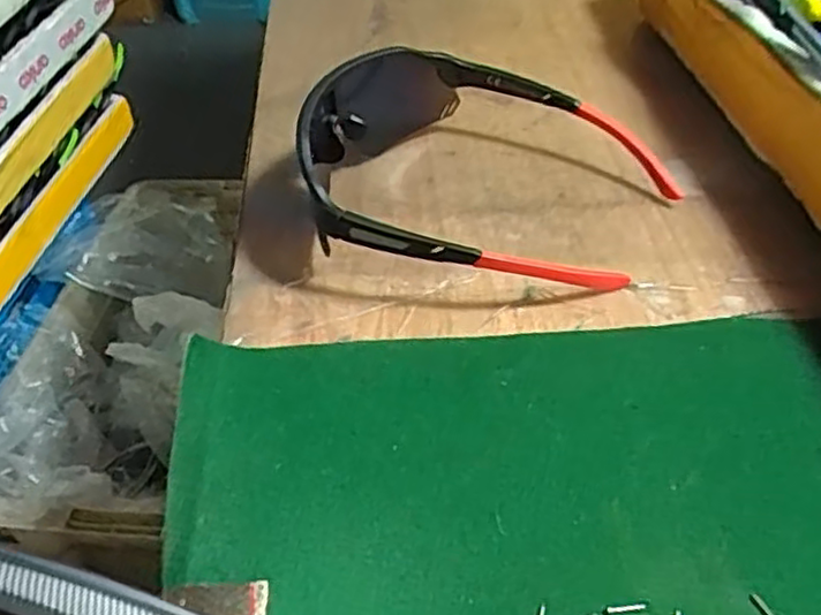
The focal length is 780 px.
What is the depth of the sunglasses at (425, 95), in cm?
37.9
